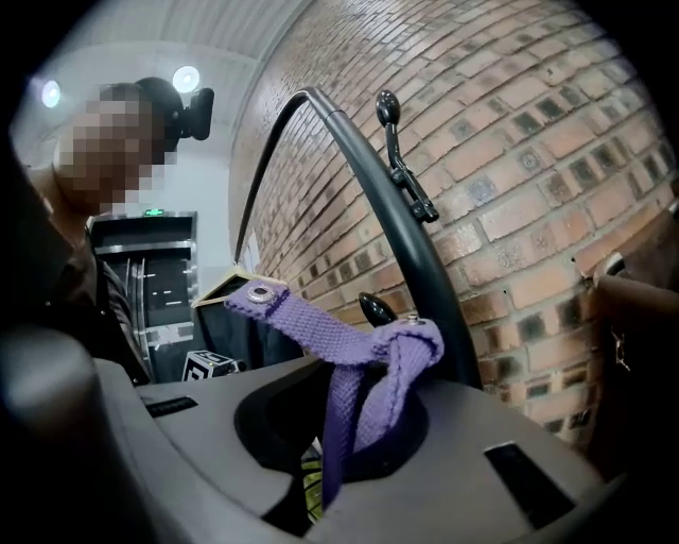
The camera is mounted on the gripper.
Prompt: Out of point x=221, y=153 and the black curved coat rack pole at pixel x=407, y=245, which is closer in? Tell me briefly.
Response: the black curved coat rack pole at pixel x=407, y=245

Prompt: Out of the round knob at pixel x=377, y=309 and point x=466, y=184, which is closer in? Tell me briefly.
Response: the round knob at pixel x=377, y=309

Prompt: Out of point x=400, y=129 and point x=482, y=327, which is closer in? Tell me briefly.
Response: point x=482, y=327

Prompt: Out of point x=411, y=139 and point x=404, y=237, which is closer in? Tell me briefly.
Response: point x=404, y=237

